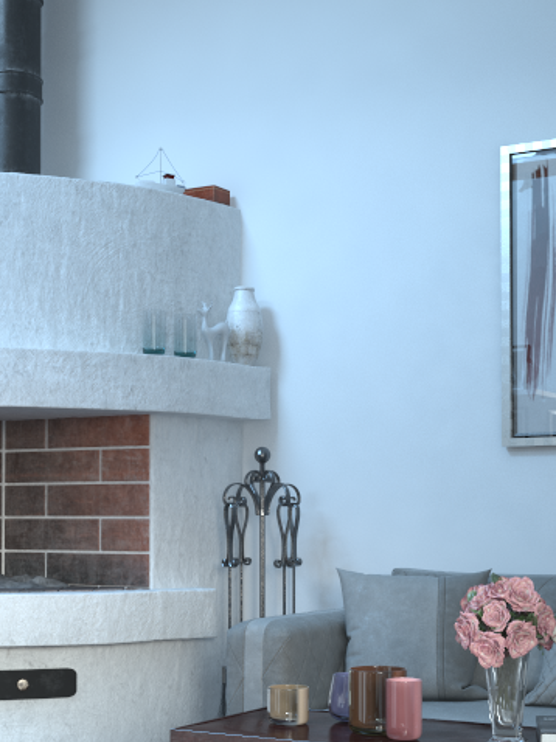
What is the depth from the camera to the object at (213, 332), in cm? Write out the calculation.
Edges: (209, 305), (210, 359)
Actual span across the view ≈ 22.9 cm
Span in pixels = √((210 - 209)² + (359 - 305)²) = 54 px
Focal length ≈ 1380 px
Distance from the camera = focal length · actual span / span in pixels = 1380 · 22.9 / 54 = 585.2 cm
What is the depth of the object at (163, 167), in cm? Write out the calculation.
Edges: (147, 161), (184, 192)
Actual span across the view ≈ 20.7 cm
Span in pixels = √((184 - 147)² + (192 - 161)²) = 48 px
Distance from the camera = focal length · actual span / span in pixels = 1380 · 20.7 / 48 = 595.1 cm
